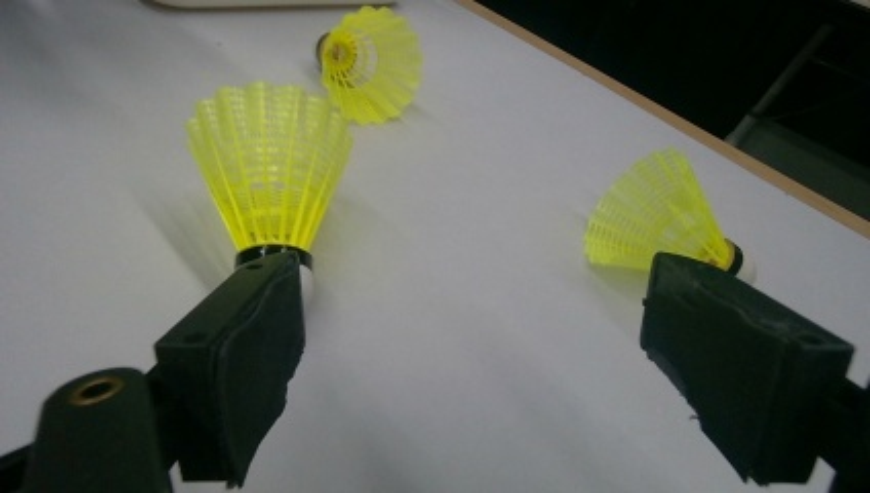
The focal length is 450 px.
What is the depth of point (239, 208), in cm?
15.9
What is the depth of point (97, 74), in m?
0.243
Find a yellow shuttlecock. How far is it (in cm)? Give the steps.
Location: (370, 56)
Endpoints: (336, 25), (406, 103)
Span in pixels = √((406 - 336)² + (103 - 25)²) = 105 px
Physical span ≈ 6.1 cm
Distance = focal length × physical span / span in pixels = 450 × 6.1 / 105 = 26.1 cm
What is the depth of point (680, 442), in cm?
16.9
